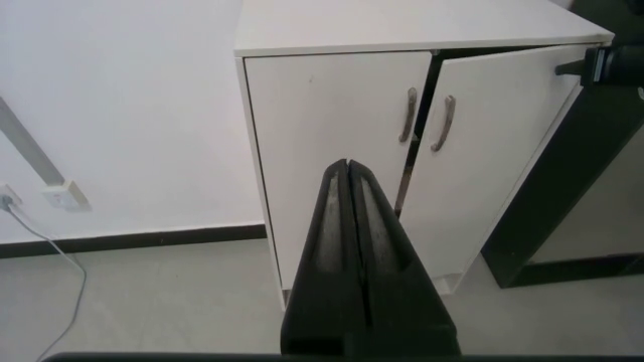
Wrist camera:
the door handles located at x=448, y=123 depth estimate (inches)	22.1
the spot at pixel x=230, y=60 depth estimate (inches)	30.4
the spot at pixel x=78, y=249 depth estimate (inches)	46.8
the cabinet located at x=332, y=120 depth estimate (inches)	21.2
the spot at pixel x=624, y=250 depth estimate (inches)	41.6
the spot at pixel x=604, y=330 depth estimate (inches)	41.6
